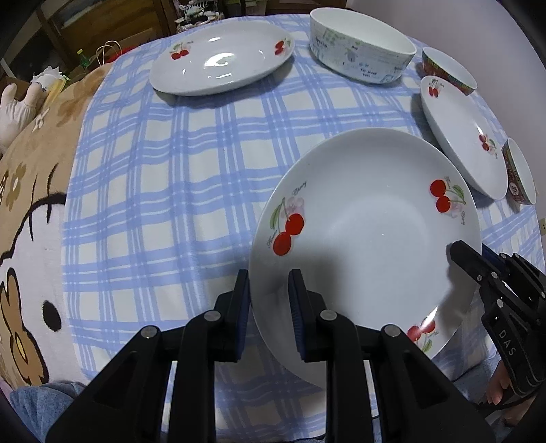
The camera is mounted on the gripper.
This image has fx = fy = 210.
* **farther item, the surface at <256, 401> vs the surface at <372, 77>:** surface at <372, 77>
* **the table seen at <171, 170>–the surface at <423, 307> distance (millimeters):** 239
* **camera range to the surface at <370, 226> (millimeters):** 139
